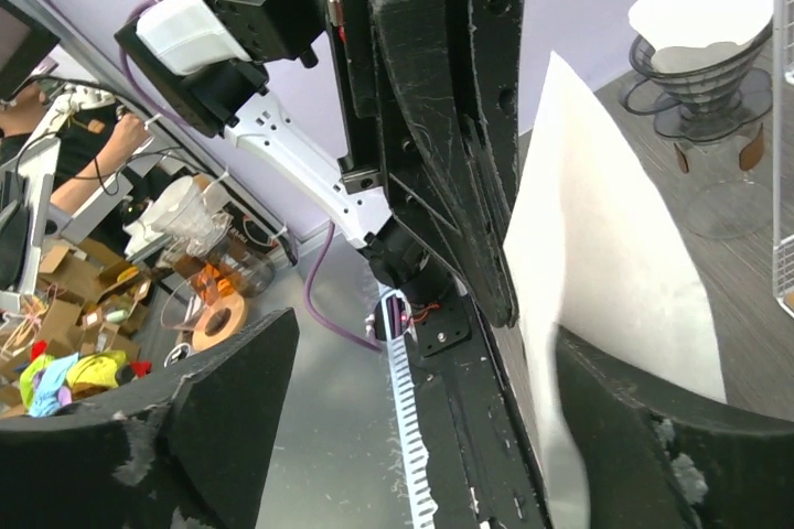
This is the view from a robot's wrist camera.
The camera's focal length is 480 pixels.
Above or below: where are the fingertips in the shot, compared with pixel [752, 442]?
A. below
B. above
B.
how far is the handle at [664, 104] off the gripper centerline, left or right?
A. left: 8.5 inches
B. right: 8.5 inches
B.
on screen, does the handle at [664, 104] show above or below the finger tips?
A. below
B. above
B.
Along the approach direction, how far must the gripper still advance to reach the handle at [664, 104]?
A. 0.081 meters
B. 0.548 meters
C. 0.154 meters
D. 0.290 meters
D.
